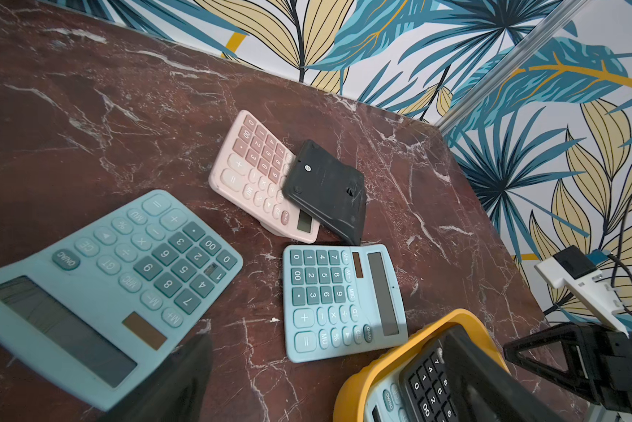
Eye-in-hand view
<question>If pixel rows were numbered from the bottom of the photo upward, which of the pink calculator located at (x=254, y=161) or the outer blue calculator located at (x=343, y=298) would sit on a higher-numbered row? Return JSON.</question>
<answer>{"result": "the pink calculator"}</answer>
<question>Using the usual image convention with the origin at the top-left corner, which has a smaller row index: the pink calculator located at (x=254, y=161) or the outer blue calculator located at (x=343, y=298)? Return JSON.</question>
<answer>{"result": "the pink calculator"}</answer>
